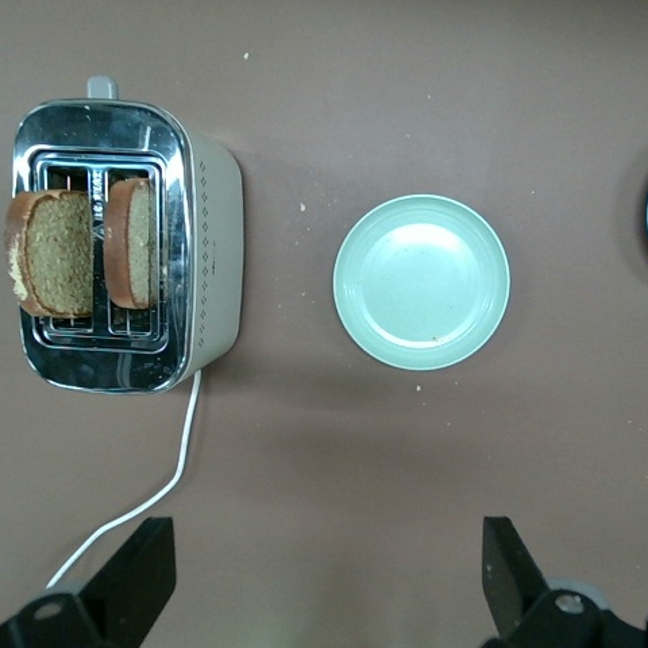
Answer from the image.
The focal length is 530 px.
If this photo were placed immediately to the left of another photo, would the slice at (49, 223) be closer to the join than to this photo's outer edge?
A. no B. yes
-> A.
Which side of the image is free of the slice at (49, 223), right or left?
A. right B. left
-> A.
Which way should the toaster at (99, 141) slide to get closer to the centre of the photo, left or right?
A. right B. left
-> A.
